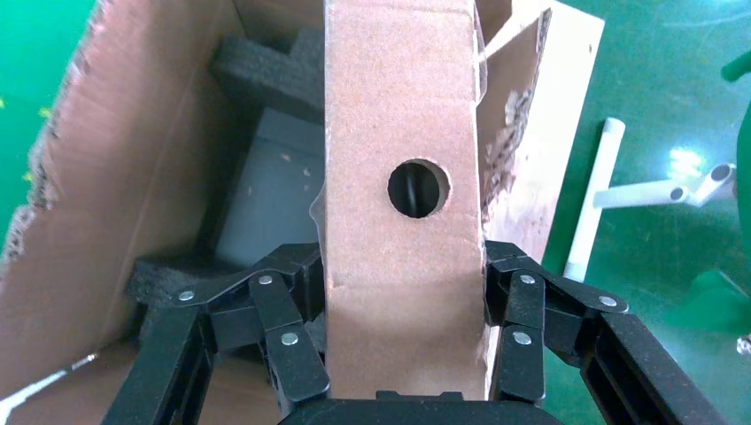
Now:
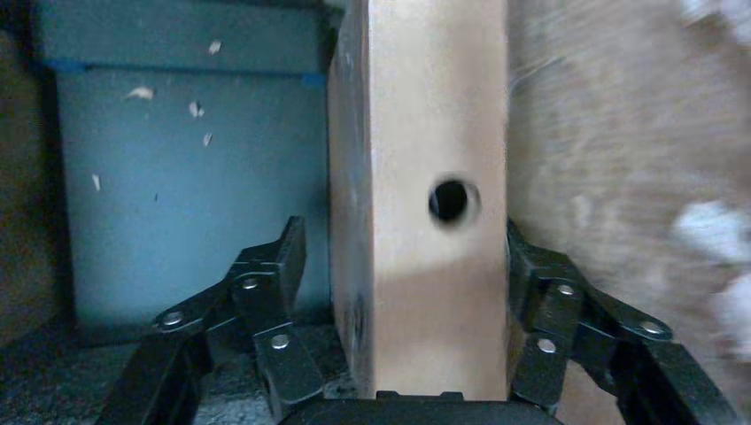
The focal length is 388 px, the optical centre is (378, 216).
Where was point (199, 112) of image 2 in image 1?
[307, 174]
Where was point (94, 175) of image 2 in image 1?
[249, 187]
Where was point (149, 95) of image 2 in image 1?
[288, 159]
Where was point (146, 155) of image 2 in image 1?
[276, 186]
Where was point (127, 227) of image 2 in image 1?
[254, 217]
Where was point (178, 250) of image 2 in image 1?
[272, 235]
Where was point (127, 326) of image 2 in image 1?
[234, 264]
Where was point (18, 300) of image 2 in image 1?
[198, 233]
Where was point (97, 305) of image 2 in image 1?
[226, 249]
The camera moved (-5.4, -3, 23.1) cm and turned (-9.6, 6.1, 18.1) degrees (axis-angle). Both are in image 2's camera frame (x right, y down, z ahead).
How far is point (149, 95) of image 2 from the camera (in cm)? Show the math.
Same point in image 1: (288, 159)
Lens distortion: small
Corrected for the turn = (288, 159) rotated by (9.6, -6.1, -18.1) degrees = (215, 129)
Shift in x = 215 - 149 = 66 px
Pixels from centre = 215 - 378 = -163 px
Depth = (focal length · move right - pixels from centre · move ahead) / shift = (388 · (-5.4) - (-163) · 23.1) / 66 = (-2095.2 - (-3765.3)) / 66 = 1670.1 / 66 = 25.3 cm
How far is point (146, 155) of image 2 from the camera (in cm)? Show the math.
Same point in image 1: (276, 186)
Lens distortion: small
Corrected for the turn = (276, 186) rotated by (9.6, -6.1, -18.1) degrees = (213, 160)
Shift in x = 213 - 146 = 67 px
Pixels from centre = 213 - 378 = -165 px
Depth = (focal length · move right - pixels from centre · move ahead) / shift = (388 · (-5.4) - (-165) · 23.1) / 67 = (-2095.2 - (-3811.5)) / 67 = 1716.3 / 67 = 25.6 cm
